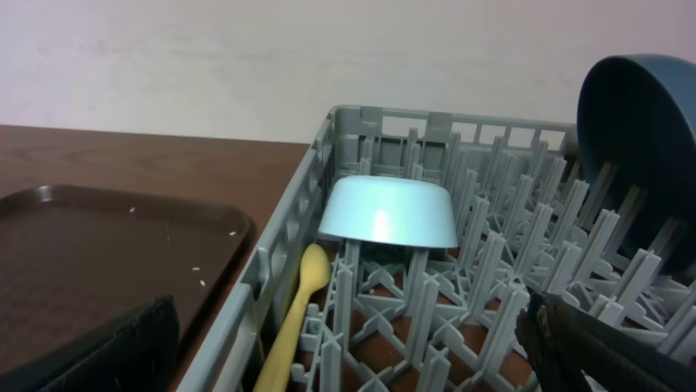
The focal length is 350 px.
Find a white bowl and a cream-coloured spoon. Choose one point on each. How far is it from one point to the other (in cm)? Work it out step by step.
White bowl: pixel (385, 210), depth ≈ 25.4 cm
Cream-coloured spoon: pixel (315, 266), depth ≈ 30.2 cm
Difference in the image plane ≈ 7.3 cm
Depth difference = 30.2 - 25.4 = 4.8 cm
Total distance = sqrt(difference in the image plane^2 + depth difference^2) = sqrt(7.3^2 + 4.8^2) = 8.7 cm
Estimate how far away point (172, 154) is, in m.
0.560
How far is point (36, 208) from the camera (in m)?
0.408
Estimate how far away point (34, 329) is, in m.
0.274
